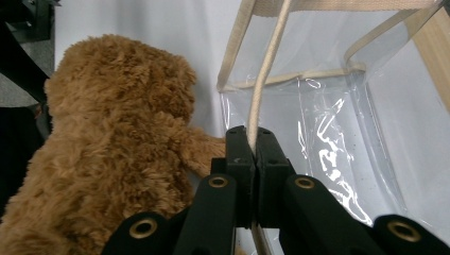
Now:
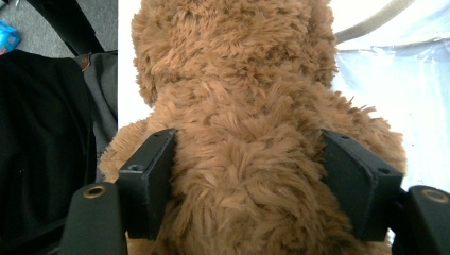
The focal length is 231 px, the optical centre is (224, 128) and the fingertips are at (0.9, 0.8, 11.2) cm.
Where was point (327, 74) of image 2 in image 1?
[175, 107]
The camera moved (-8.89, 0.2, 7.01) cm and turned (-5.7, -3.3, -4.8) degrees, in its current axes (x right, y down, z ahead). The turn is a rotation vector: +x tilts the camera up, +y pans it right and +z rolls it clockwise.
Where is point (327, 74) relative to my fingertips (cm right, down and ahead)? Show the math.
Match in image 1: (175, 107)
Lens distortion: small
Without the rotation = (175, 107) rotated by (5.7, 3.3, 4.8) degrees = (191, 80)
Disparity in x = 191 - 327 = -136 px
Pixels from centre = 191 - 224 = -33 px
Depth = (focal length * move right - pixels from centre * move ahead) / disparity = (231 * (-8.89) - (-33) * 7.01) / (-136) = (-2053.59 - (-231.33)) / (-136) = -1822.26 / (-136) = 13.4 cm
Right of the camera = (x - centre x) * depth / focal length = (327 - 224) * 13.4 / 231 = 6.0 cm
Down from the camera = (y - centre y) * depth / focal length = (74 - 128) * 13.4 / 231 = -3.1 cm
From the fingertips = (right, down, depth) - fingertips = (6.0, -3.1, 13.4) - (0.9, 0.8, 11.2) = (5.1, -3.9, 2.2) cm
Would closing now pinch that exact spot? no
